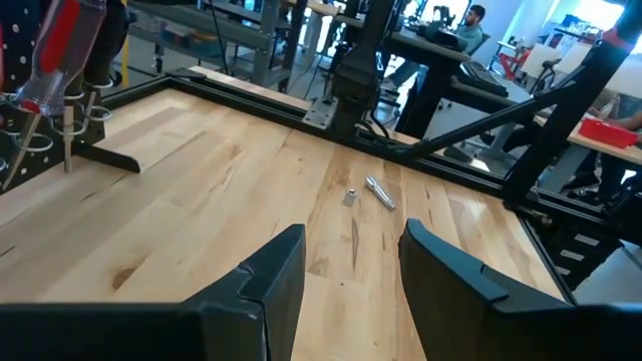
As seen in the photo, from the silver shaft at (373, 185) the gripper is off to the left.
The displacement taking the silver shaft at (373, 185) to the small silver nut at (351, 194), expressed in the camera's left/right, up/down and forward/back, is 4 cm left, 1 cm down and 5 cm back.
